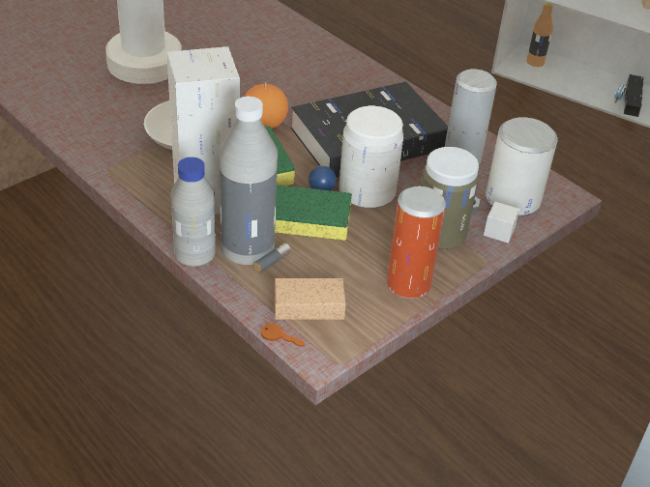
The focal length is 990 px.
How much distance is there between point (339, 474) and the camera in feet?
6.761

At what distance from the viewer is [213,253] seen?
120.1 cm

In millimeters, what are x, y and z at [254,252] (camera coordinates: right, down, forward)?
(-84, 11, 1188)

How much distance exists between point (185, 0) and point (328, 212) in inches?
24.24

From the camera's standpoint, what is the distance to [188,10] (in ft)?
5.401

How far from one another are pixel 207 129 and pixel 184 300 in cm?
127.8

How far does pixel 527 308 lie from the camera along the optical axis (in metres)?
2.453

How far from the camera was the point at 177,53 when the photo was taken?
1168 mm

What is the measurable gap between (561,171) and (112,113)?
1763 millimetres

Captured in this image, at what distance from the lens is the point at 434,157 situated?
118.6 cm

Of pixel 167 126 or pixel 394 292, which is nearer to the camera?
pixel 394 292

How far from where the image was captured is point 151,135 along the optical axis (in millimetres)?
1335

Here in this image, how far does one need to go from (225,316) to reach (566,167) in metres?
1.943

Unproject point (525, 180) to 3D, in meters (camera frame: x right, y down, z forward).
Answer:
(0.253, -0.080, 1.253)

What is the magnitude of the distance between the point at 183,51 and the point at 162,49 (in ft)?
1.069

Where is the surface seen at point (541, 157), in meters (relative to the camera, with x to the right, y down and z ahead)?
(0.268, -0.106, 1.233)

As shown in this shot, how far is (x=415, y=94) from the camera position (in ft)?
4.696

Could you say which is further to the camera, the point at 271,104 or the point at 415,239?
the point at 271,104

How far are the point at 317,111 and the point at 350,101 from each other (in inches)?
2.13

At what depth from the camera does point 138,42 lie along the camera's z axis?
57.08 inches

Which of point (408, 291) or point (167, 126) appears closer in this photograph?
point (408, 291)
